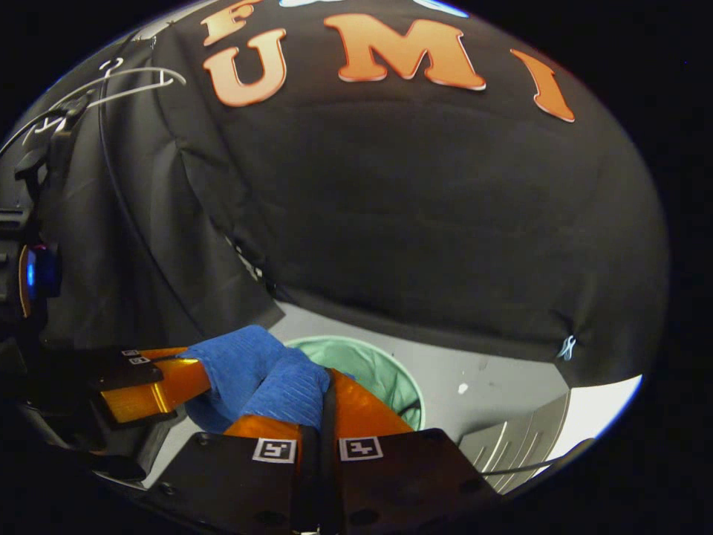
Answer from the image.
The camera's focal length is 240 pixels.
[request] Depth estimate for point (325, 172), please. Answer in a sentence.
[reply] The depth of point (325, 172) is 66.3 centimetres.
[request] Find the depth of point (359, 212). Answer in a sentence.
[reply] The z-distance from the camera to point (359, 212) is 73.8 centimetres.
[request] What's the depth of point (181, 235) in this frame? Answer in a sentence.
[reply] The range from the camera to point (181, 235) is 81.3 centimetres.
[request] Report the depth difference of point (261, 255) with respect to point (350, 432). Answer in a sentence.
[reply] Point (261, 255) is more remote from the camera than point (350, 432) by 94.6 centimetres.
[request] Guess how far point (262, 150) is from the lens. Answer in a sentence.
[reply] The range from the camera to point (262, 150) is 64.7 centimetres.
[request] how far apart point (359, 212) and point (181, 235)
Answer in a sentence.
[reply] The Euclidean distance from point (359, 212) to point (181, 235) measures 75.9 centimetres.
